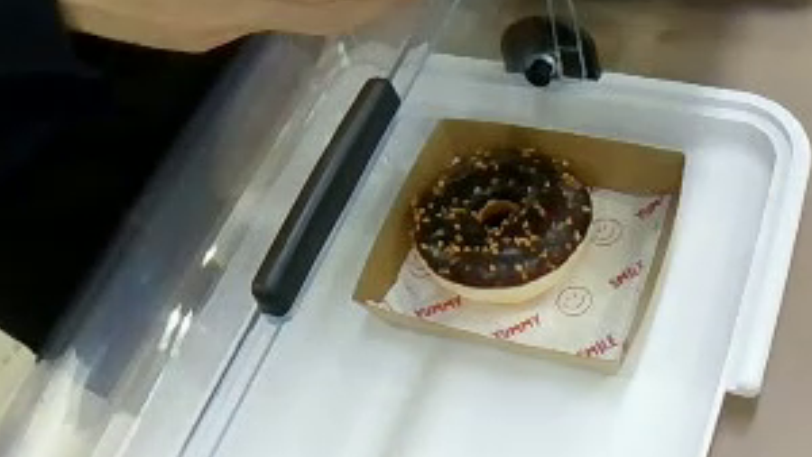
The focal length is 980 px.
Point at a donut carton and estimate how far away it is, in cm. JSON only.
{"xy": [580, 320], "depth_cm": 48.1}
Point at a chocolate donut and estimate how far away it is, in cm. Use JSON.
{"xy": [504, 217], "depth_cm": 49.7}
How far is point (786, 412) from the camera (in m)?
0.439
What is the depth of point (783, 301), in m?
0.472
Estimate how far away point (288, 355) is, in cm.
51.3
